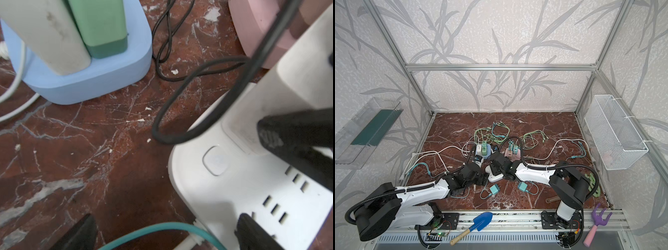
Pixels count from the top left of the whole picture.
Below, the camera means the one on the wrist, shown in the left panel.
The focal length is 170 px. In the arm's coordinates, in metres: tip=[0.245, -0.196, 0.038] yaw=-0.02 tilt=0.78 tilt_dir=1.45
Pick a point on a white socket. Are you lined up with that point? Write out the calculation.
White socket: pixel (226, 186)
Where the gripper would land if it went straight down: (163, 220)
Gap right in the image ≈ 0.038 m
Gap up in the image ≈ 0.020 m
Image right, in the arm's axes = (cos(yaw), sin(yaw)) = (cos(-0.02), sin(-0.02)) = (1.000, -0.020)
Image up, in the arm's axes = (-sin(yaw), cos(yaw)) = (0.020, 1.000)
Move = gap right × image right + gap up × image up = 0.038 × (1.000, -0.020) + 0.020 × (0.020, 1.000) = (0.038, 0.019) m
Goal = tip + move = (0.245, -0.196) + (0.038, 0.019) = (0.283, -0.177) m
Distance to move = √(0.038² + 0.019²) = 0.042 m
Lined up (within 0.02 m)? 0.042 ≥ 0.02, so no
